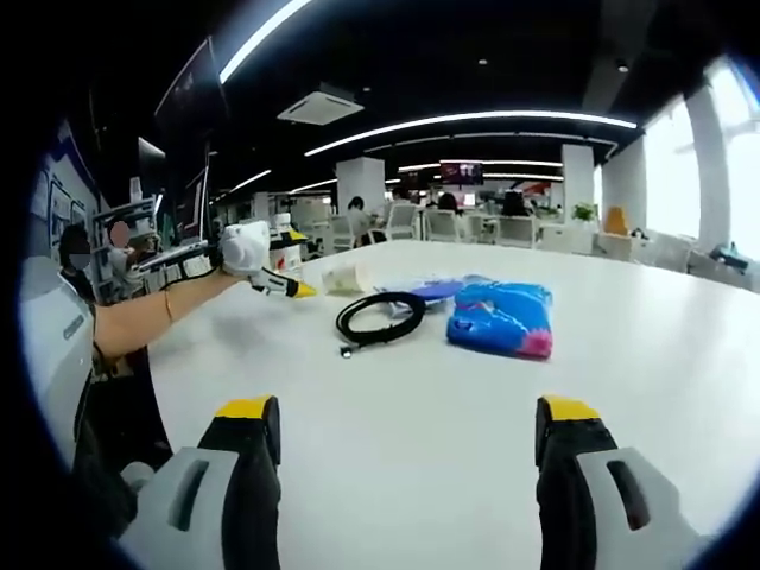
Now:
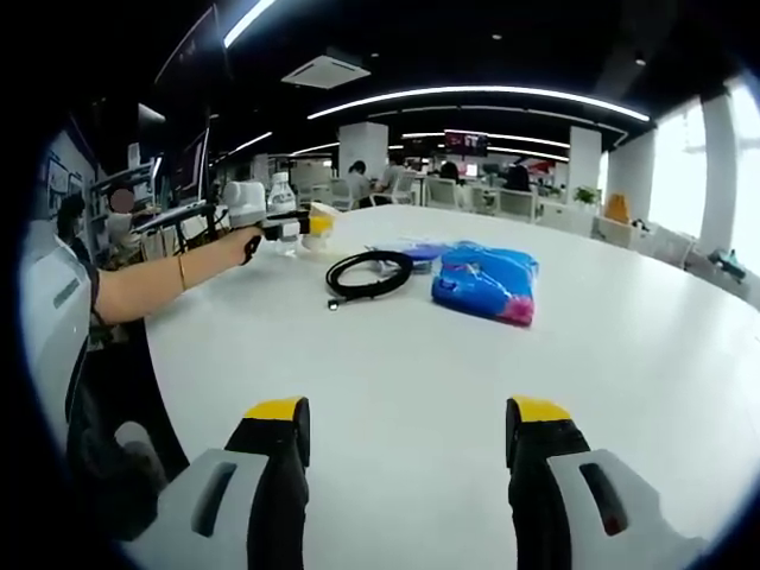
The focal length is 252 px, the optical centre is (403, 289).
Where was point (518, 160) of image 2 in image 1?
[513, 185]
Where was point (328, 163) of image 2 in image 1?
[327, 200]
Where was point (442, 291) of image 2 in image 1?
[458, 332]
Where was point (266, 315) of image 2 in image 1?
[277, 363]
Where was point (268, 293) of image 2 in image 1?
[278, 340]
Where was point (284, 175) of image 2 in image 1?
[286, 216]
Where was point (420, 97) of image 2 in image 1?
[413, 129]
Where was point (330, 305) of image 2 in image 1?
[343, 353]
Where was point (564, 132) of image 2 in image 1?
[556, 151]
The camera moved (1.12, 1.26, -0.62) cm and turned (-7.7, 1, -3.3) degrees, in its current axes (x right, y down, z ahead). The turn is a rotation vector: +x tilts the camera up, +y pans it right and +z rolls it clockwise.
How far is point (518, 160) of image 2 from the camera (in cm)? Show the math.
In image 1: (513, 185)
Lens distortion: too large to triangulate
Depth by eye ≈ 443.5 cm
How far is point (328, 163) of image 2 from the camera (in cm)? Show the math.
In image 1: (327, 200)
Lens distortion: too large to triangulate
Depth by eye ≈ 465.5 cm
